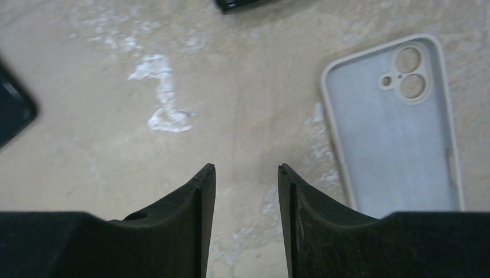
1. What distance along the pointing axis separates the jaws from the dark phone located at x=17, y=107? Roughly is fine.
0.06m along the approach axis.
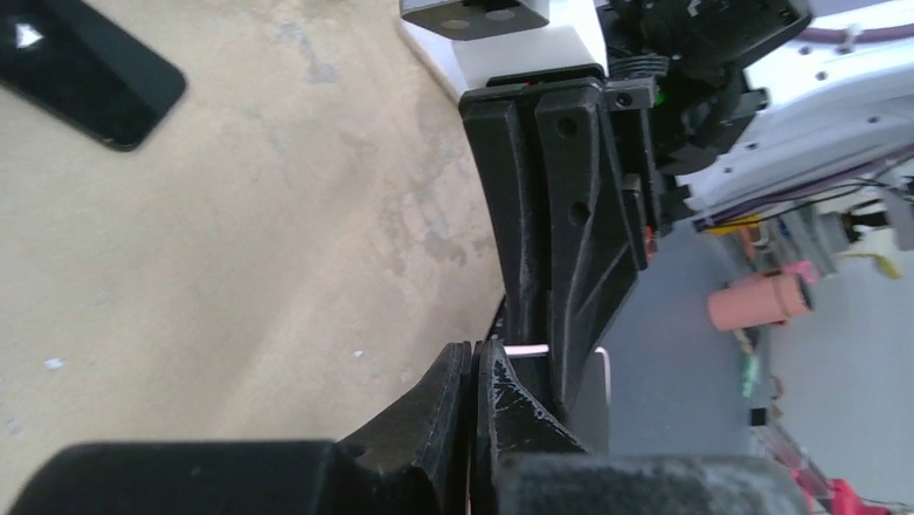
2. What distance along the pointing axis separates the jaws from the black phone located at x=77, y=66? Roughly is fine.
0.19m along the approach axis.
